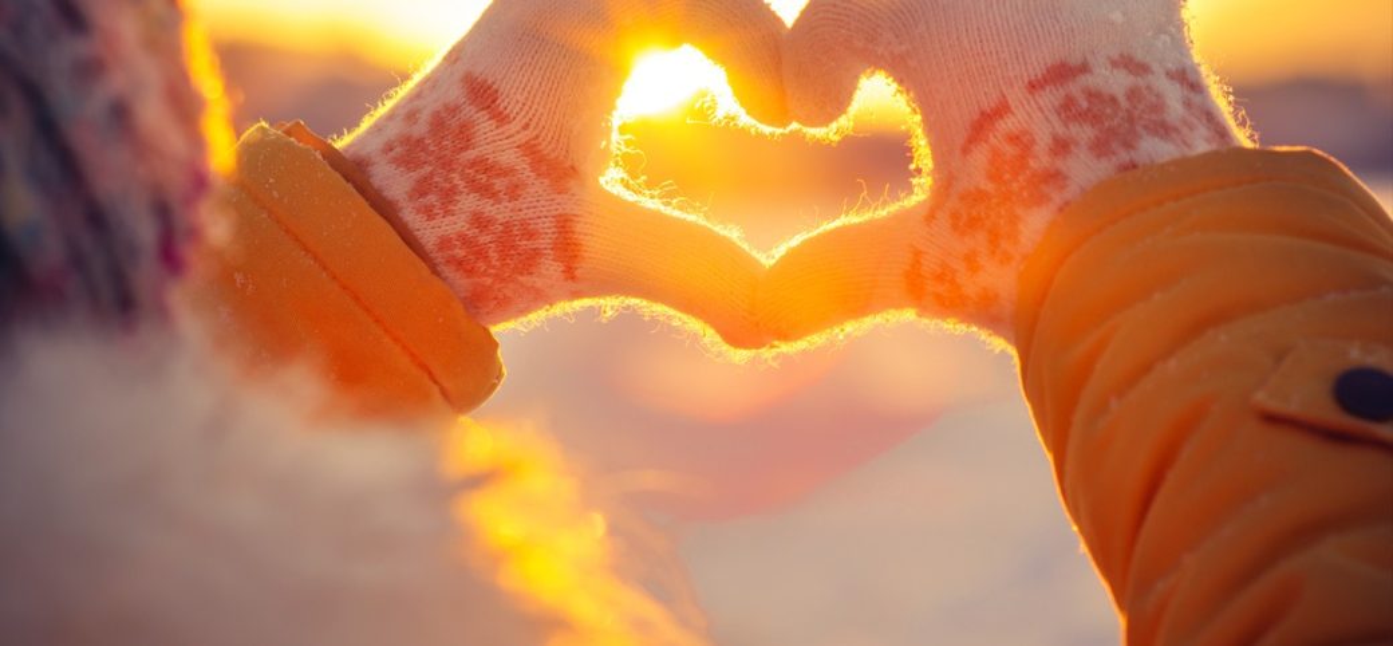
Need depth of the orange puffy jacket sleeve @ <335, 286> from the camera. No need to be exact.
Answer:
The orange puffy jacket sleeve @ <335, 286> has a depth from the camera of 70 centimetres.
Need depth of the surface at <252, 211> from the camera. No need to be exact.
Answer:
The surface at <252, 211> has a depth from the camera of 69 centimetres.
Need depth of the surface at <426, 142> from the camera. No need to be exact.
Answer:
The surface at <426, 142> has a depth from the camera of 75 centimetres.
